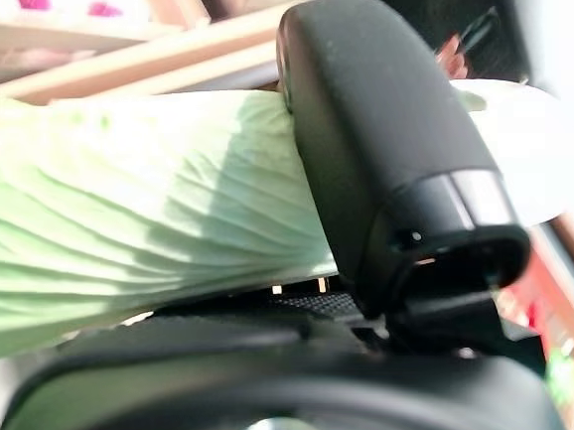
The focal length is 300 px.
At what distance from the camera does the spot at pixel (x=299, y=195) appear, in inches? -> I'd say 3.6 inches.
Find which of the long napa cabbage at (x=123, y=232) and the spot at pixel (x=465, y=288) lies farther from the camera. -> That's the long napa cabbage at (x=123, y=232).
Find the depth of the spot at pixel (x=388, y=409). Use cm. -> Approximately 4.4 centimetres.
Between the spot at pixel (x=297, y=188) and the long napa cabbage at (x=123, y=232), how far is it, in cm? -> Straight line: 5.2 centimetres.
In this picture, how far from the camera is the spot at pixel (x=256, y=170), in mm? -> 91 millimetres from the camera.
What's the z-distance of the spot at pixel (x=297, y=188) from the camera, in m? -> Its depth is about 0.092 metres.
